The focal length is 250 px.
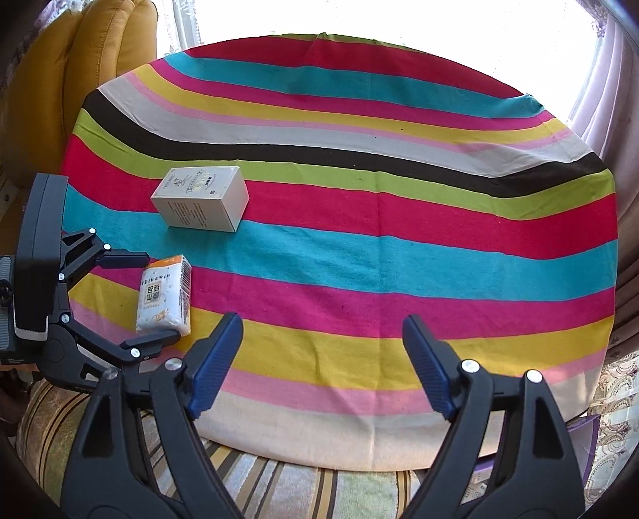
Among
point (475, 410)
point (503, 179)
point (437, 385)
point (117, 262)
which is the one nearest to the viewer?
point (475, 410)

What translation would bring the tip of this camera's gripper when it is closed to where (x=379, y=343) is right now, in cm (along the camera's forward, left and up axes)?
(6.5, -4.7, -4.4)

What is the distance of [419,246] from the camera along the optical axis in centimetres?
25.0

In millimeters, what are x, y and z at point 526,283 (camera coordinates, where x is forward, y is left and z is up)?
(226, -252, -44)

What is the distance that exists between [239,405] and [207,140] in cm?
38.4

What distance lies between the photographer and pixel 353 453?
0.143 metres

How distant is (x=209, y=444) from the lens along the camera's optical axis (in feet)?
0.454

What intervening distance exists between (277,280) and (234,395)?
0.111 m

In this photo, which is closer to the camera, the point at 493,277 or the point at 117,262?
the point at 117,262

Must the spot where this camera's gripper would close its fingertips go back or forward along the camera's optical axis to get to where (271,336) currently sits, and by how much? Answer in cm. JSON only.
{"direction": "forward", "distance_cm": 6.6}

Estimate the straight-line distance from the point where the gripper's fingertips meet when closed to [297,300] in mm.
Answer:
89

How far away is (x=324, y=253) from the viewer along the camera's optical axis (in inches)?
9.51

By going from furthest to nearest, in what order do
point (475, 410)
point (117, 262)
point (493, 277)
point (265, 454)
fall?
1. point (493, 277)
2. point (117, 262)
3. point (265, 454)
4. point (475, 410)

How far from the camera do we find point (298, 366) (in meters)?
0.183

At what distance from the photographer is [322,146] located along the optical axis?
13.58 inches

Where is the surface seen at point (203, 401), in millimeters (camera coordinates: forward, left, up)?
(66, 42, -53)

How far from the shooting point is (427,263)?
0.784ft

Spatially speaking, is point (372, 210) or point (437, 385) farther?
point (372, 210)

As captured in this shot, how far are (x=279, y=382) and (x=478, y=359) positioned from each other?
18.3 centimetres

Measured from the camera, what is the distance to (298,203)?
278 mm

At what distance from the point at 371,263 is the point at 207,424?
21.5cm

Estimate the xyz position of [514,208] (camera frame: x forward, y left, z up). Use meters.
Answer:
(0.291, -0.294, 0.061)

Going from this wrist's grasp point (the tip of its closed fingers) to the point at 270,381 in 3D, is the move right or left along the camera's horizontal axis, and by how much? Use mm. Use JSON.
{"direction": "left", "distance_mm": 44}

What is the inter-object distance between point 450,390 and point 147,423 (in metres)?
0.235

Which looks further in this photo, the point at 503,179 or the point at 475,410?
the point at 503,179

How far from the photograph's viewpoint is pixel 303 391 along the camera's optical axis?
0.172 meters

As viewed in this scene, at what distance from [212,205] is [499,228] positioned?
1.153ft
